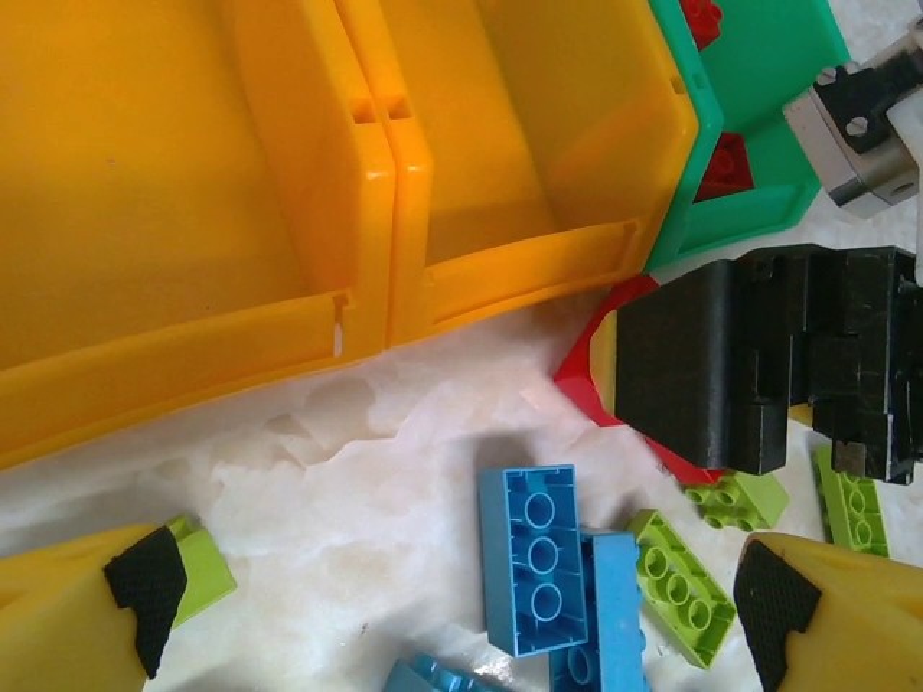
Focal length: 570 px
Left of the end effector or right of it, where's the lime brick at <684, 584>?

right

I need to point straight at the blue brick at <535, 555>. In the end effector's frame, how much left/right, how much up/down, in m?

right: 0.030 m, down: 0.091 m

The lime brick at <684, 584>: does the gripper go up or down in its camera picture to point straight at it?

down

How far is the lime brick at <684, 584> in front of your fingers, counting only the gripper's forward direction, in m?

0.106 m

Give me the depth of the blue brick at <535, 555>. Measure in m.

0.213 m

